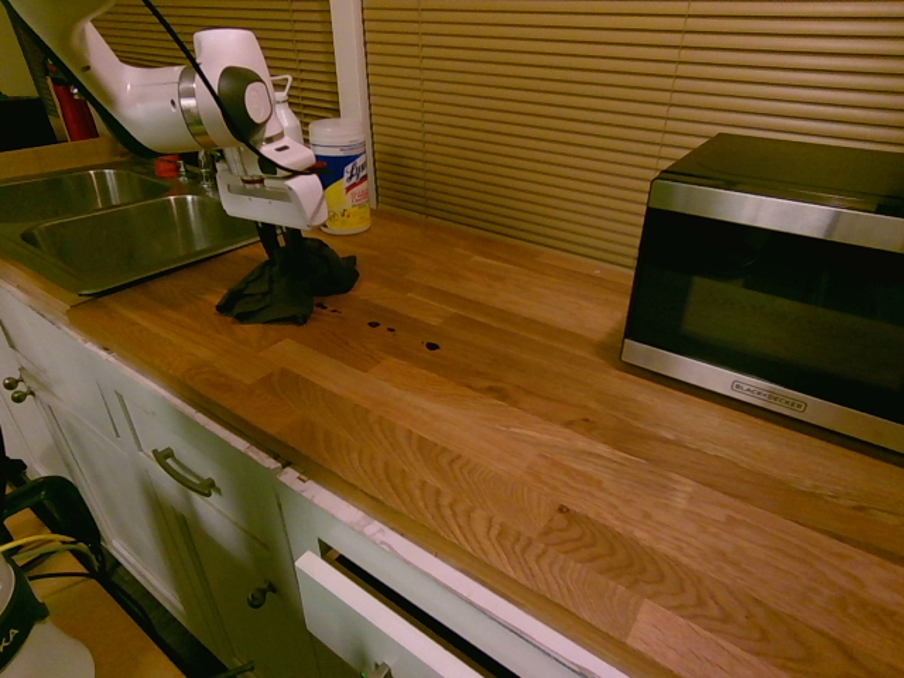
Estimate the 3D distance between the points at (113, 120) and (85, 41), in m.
0.10
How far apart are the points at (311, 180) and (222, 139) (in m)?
0.13
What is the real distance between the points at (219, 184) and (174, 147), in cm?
17.6
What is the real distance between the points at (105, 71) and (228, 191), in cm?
26.2
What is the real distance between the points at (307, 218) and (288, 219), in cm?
4.2
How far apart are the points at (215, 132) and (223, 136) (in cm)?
1.0
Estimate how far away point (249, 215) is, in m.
0.84
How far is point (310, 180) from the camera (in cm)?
75.9
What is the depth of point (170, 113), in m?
0.63
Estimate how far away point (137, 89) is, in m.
0.63
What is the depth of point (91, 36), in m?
0.56
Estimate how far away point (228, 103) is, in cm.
62.9
